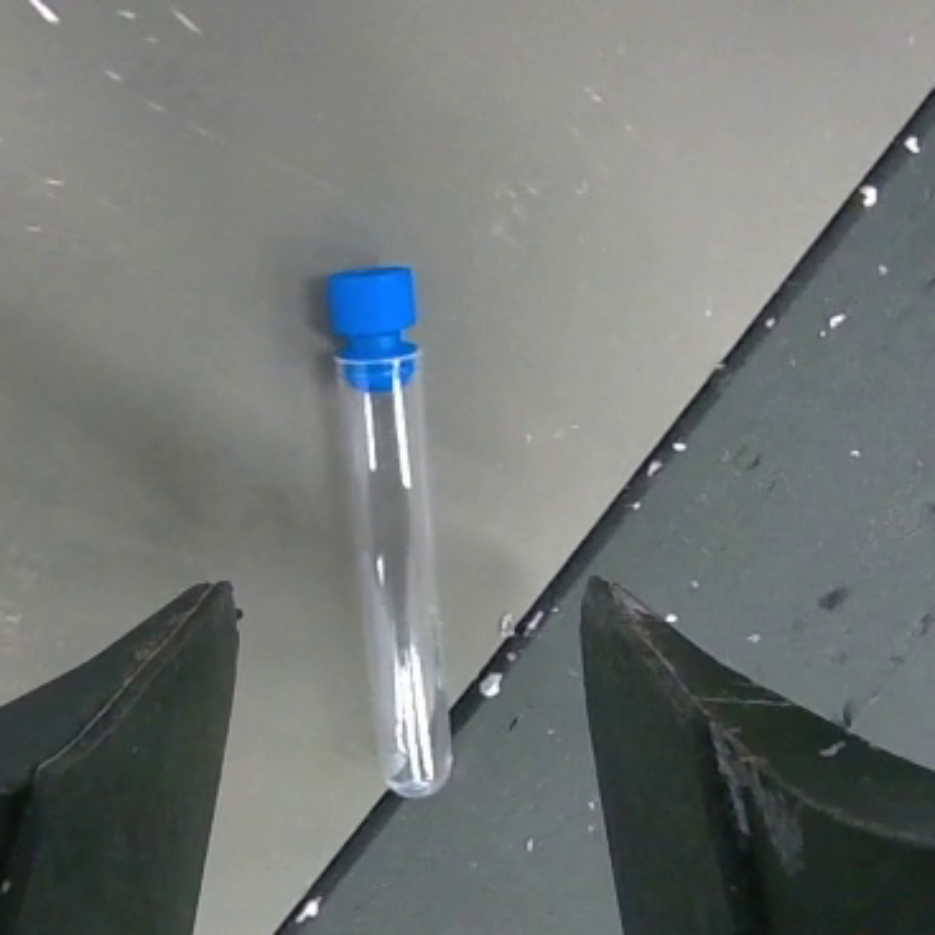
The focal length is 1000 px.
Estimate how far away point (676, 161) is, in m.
0.155
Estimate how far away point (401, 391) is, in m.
0.156
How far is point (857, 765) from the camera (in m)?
0.080
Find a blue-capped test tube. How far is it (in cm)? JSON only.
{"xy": [370, 312], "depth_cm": 14.6}
